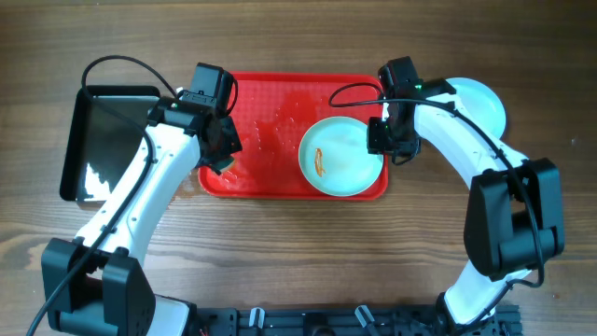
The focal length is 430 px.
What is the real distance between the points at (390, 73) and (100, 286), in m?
0.542
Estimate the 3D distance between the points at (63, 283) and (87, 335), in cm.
6.6
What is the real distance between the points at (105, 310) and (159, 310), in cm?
15.9
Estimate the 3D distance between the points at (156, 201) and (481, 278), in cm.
41.2
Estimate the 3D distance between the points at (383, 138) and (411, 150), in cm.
5.9
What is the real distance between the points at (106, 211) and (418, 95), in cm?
44.3
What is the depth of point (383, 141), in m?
0.804
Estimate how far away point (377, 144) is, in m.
0.801
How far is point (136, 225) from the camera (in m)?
0.441
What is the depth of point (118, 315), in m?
0.420
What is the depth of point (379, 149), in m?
0.801
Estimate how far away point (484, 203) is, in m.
0.457
